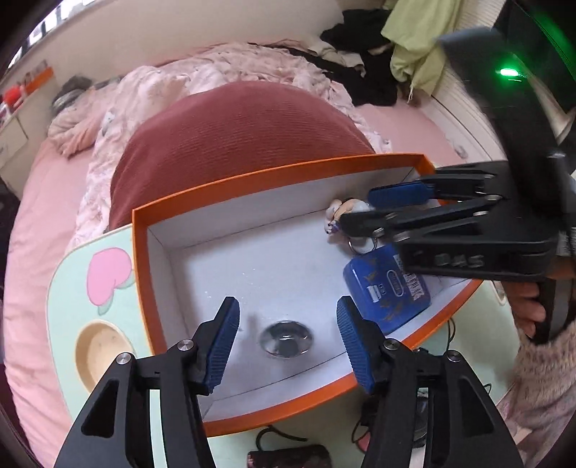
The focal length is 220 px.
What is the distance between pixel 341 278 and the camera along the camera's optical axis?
0.170 metres

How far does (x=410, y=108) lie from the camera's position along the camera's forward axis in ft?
2.544

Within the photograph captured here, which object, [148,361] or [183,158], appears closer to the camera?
[148,361]

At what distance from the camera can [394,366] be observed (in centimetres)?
6.1

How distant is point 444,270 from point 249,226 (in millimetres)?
139

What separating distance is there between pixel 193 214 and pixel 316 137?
0.490 feet

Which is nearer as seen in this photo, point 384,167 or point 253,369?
point 253,369

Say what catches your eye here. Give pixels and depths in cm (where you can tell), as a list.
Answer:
- dark pouch [288,459]
- table [72,288]
- blue tin [386,288]: 14.9 cm
- dark red cushion [234,143]: 18.8 cm
- fuzzy sleeve [545,367]
- figure keychain [347,208]

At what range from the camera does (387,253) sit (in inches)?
6.37

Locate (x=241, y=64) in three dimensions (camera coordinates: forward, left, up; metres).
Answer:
(0.616, 0.174, 0.675)

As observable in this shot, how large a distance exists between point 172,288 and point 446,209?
171 mm

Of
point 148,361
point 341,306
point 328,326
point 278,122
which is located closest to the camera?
point 148,361

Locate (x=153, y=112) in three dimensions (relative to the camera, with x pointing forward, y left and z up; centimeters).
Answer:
(35.6, 29.1, 29.0)

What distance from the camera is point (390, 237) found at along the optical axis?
0.105m

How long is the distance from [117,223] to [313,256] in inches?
7.92

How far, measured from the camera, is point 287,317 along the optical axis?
0.500 feet

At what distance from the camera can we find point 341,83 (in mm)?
695

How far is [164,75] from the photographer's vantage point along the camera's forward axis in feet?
1.120
